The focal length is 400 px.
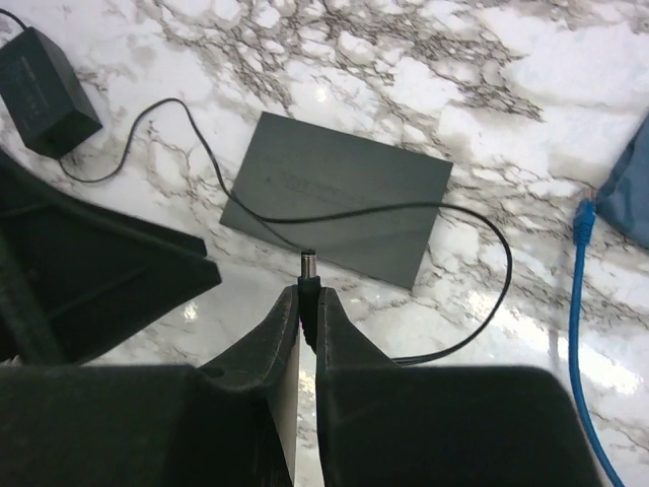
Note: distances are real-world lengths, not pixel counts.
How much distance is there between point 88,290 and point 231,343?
176 millimetres

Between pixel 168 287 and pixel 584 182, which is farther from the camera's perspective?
pixel 584 182

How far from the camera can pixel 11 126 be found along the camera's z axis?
1.298ft

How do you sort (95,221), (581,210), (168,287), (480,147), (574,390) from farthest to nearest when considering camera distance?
1. (480,147)
2. (581,210)
3. (574,390)
4. (168,287)
5. (95,221)

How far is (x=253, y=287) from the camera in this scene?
0.329 meters

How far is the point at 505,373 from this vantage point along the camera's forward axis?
0.033 meters

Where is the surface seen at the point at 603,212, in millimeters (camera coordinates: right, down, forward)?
(196, -23, 279)

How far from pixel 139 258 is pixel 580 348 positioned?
0.293 m

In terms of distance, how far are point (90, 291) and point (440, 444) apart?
0.169 m

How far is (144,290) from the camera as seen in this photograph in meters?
0.177

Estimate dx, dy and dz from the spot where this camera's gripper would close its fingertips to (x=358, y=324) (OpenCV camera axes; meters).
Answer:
(0.030, 0.042, 0.162)

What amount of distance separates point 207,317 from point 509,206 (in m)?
0.258

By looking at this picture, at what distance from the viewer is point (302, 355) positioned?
0.097 metres

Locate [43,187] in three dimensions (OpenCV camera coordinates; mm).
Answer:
(-104, -21, 144)

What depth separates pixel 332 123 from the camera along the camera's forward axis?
0.339m

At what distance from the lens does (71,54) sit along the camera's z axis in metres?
0.396

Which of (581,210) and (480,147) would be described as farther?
(480,147)

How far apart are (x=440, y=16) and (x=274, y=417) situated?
0.372 metres

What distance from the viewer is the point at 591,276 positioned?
28.8 centimetres

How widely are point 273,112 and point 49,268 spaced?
242mm

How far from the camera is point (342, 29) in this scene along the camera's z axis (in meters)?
0.350

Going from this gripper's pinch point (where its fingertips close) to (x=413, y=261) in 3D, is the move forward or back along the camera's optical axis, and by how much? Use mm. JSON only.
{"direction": "forward", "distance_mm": 137}

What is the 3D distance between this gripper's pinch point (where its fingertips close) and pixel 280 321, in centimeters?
4.1

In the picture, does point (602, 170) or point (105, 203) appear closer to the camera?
point (602, 170)

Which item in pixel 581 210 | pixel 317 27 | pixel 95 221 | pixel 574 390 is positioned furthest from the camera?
pixel 317 27

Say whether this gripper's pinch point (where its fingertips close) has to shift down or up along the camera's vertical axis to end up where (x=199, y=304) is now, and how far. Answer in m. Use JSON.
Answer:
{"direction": "down", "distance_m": 0.030}

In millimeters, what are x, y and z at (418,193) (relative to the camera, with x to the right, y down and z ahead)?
(67, -38, 293)
